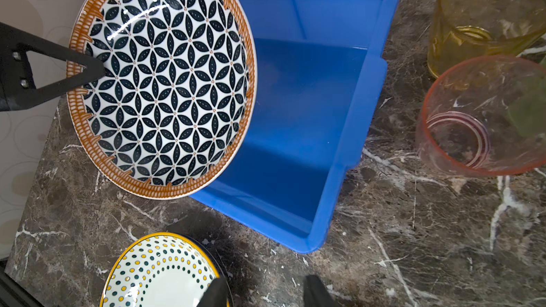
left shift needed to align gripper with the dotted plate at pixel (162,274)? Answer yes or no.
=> yes
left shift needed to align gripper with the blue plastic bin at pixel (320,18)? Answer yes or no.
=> no
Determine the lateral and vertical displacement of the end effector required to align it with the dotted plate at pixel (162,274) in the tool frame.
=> The gripper should go 5.7 inches left and 8.0 inches down.
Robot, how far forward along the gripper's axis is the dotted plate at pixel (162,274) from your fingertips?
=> That'd be 6.5 inches.
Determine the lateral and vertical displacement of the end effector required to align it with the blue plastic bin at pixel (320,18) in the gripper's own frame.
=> Shift 2.7 inches right and 3.9 inches up.
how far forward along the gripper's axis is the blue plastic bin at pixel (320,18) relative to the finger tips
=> Estimated 10.0 inches.
